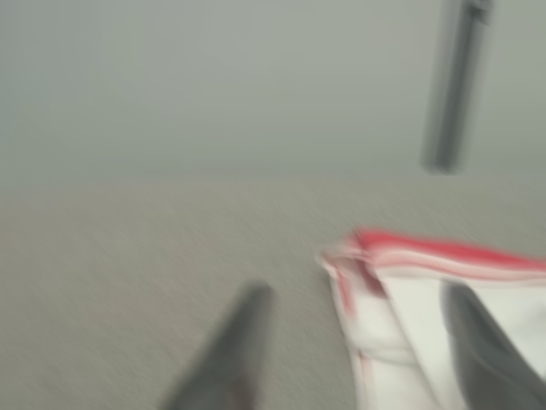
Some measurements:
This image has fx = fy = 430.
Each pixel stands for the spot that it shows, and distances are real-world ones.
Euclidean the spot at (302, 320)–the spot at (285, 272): 0.043 m
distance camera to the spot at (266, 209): 0.335 m
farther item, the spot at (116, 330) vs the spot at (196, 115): The spot at (196, 115)
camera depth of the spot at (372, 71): 0.596 m
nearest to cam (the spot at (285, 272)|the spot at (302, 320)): The spot at (302, 320)
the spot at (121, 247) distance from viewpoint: 0.301 m
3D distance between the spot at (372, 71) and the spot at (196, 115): 0.251 m
